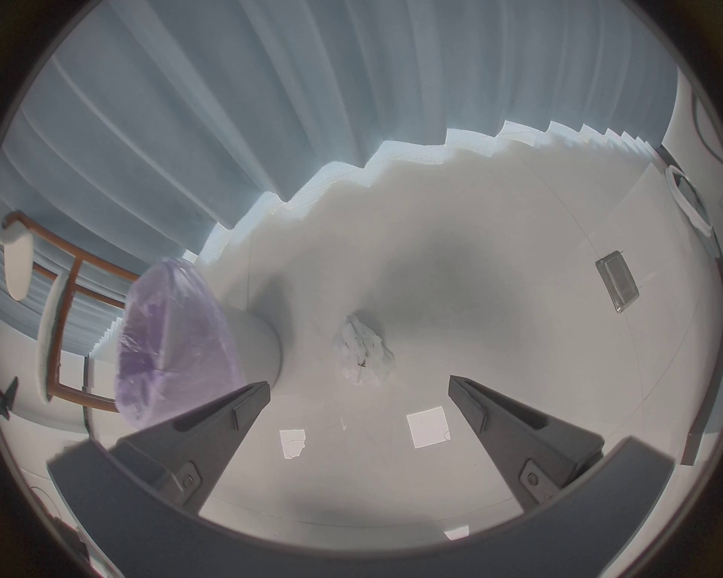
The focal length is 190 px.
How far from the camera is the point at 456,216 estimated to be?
0.363m

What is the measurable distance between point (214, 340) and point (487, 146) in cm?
72.6

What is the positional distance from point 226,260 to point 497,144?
0.869 meters

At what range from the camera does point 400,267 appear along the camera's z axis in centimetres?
35.9

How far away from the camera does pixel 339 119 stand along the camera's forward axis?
34.1cm

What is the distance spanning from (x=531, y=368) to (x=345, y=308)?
0.342 metres

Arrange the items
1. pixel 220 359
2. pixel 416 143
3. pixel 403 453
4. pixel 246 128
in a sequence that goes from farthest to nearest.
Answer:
pixel 416 143, pixel 246 128, pixel 403 453, pixel 220 359

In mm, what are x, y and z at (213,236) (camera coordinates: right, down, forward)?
(-508, -180, 560)

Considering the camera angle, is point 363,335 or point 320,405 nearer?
point 363,335

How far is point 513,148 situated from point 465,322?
1.721ft

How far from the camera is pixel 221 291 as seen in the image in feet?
1.575

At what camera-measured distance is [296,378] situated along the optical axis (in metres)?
0.340

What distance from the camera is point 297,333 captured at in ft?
1.222

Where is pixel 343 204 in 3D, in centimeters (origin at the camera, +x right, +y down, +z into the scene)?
(-4.4, -21.0, 46.1)

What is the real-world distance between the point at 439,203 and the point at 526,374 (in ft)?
1.211

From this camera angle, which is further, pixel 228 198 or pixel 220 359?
pixel 228 198

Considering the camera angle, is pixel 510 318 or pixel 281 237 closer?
pixel 510 318

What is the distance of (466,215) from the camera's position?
35.7cm

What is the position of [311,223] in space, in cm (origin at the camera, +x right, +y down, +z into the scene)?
(-12.5, -16.5, 46.7)

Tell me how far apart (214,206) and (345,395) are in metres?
0.557

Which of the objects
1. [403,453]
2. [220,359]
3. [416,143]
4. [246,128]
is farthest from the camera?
[416,143]

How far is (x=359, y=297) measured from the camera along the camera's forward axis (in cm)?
36.2

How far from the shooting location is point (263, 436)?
314 mm
